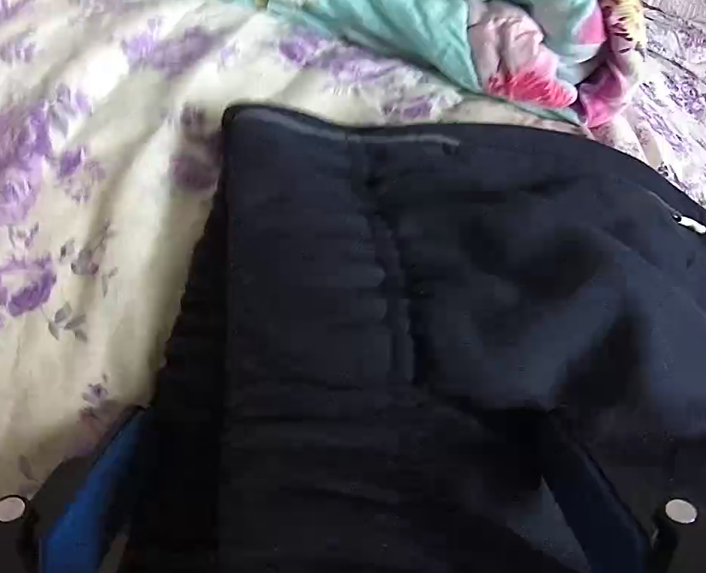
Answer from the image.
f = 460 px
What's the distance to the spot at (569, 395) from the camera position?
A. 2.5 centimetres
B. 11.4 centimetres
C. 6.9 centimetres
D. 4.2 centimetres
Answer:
B. 11.4 centimetres
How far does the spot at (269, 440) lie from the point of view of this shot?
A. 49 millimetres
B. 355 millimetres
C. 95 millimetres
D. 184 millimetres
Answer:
C. 95 millimetres
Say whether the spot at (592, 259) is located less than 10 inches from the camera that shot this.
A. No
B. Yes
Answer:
B. Yes
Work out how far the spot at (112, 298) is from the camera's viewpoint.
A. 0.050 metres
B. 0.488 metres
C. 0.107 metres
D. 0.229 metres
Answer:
C. 0.107 metres
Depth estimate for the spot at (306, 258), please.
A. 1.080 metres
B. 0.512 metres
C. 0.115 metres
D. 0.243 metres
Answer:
C. 0.115 metres
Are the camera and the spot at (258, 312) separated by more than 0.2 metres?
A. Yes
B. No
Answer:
B. No
